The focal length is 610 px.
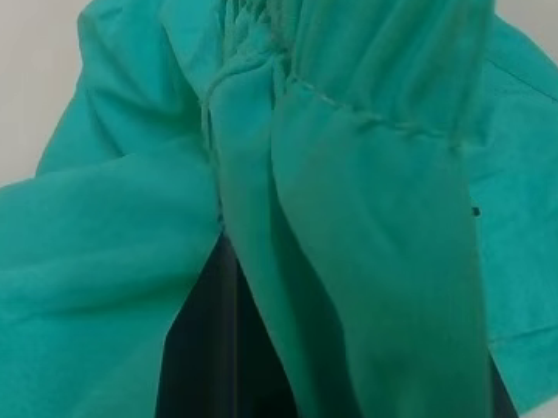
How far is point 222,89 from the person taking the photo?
7.0 centimetres

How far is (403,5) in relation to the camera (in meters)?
0.059

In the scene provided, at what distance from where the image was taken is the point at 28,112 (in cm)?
27.3

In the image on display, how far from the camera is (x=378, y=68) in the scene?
6.1 centimetres

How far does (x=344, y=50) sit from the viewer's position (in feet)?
0.202

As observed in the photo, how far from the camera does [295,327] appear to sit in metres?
0.066

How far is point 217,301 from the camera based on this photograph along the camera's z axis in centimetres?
6.6

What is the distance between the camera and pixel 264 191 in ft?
0.218

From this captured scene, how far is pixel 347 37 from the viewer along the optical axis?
61mm
